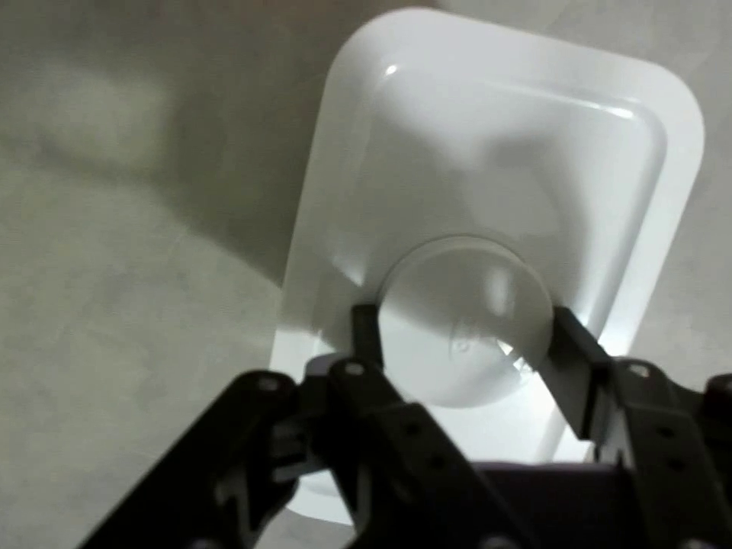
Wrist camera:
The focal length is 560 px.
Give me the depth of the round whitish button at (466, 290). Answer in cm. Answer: 15.9 cm from the camera.
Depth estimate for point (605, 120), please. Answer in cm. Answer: It's 15.3 cm away.
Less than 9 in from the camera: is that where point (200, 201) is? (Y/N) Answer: N.
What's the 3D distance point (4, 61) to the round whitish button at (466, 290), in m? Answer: The distance is about 0.289 m.
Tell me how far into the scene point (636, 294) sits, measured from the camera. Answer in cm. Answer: It's 17.1 cm away.
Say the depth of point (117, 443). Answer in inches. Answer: 14.7 in from the camera.
